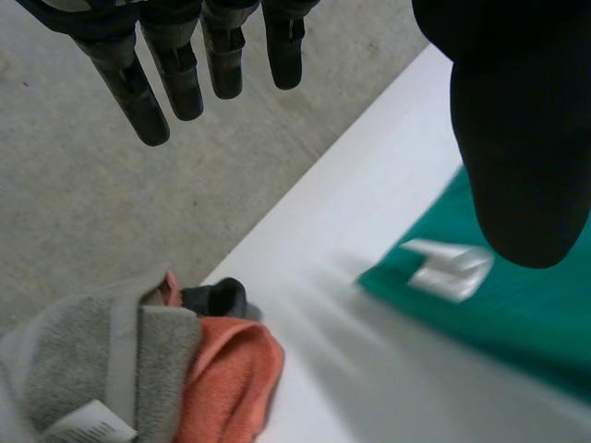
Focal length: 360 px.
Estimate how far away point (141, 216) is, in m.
0.566
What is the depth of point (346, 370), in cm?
23.4
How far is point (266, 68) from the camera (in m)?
0.596
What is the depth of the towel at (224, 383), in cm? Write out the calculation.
Real span ≈ 6.3 cm
Endpoints: (187, 376), (270, 393)
Apparent span = √((270 - 187)² + (393 - 376)²) = 85 px
Distance = focal length · real span / apparent span = 360 · 6.3 / 85 = 26.7 cm
